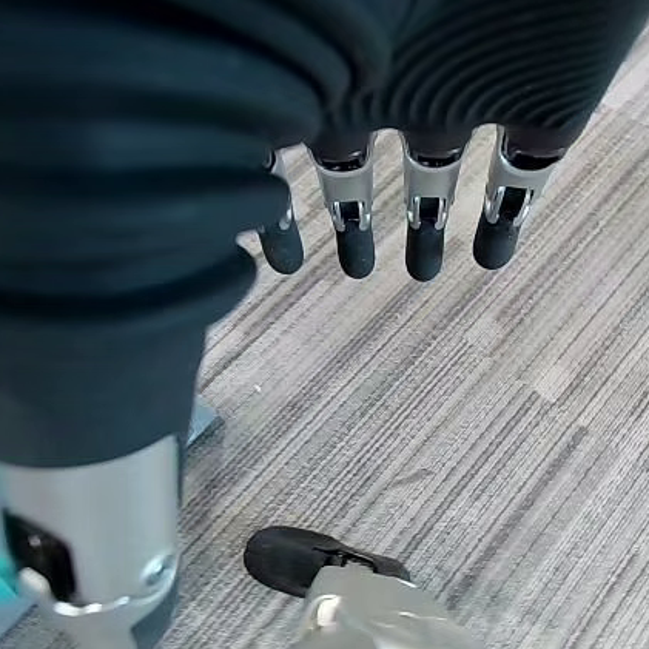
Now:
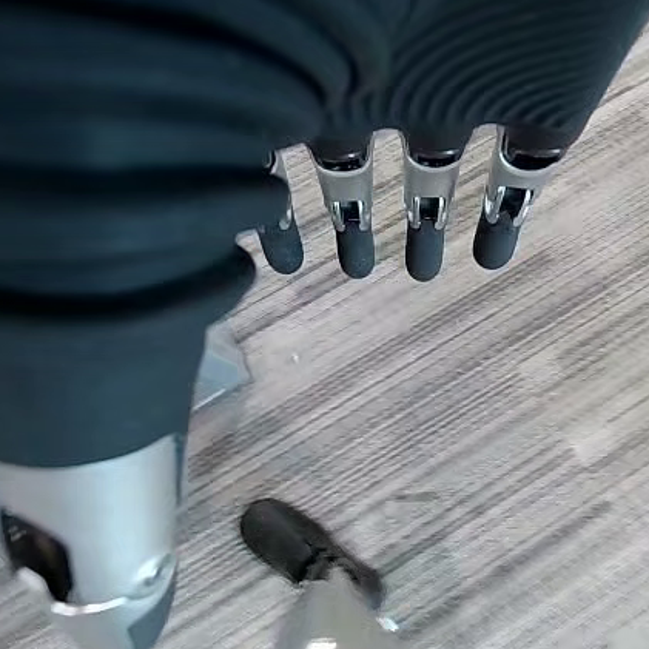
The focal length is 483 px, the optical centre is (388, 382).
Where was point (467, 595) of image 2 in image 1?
[488, 555]
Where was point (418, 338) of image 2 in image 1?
[369, 338]
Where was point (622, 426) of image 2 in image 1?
[571, 358]
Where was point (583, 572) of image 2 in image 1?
[586, 497]
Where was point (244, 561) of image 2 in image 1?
[259, 600]
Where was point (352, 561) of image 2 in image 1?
[368, 556]
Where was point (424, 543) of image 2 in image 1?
[431, 519]
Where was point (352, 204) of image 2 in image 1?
on the gripper
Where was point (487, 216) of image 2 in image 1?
on the gripper
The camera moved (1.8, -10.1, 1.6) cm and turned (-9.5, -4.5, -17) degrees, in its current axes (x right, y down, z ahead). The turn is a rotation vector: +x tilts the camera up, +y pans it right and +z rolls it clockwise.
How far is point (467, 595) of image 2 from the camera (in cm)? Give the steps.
Match in image 1: (488, 555)
Lens distortion: small
Corrected for the turn = (488, 555) rotated by (9.5, 4.5, 17) degrees = (480, 498)
Parallax in y = 498 - 595 = -97 px
Pixels from centre = 498 - 382 = 116 px
Depth = (focal length * move down - pixels from centre * move ahead) / parallax = (483 * (-10.1) - 116 * 1.6) / (-97) = (-4878.3 - 185.6) / (-97) = -5063.9 / (-97) = 52.2 cm
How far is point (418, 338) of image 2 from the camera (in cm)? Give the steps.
Match in image 1: (369, 338)
Lens distortion: small
Corrected for the turn = (369, 338) rotated by (9.5, 4.5, 17) degrees = (433, 258)
Parallax in y = 258 - 338 = -80 px
Pixels from centre = 258 - 382 = -124 px
Depth = (focal length * move down - pixels from centre * move ahead) / parallax = (483 * (-10.1) - (-124) * 1.6) / (-80) = (-4878.3 - (-198.4)) / (-80) = -4679.9 / (-80) = 58.5 cm
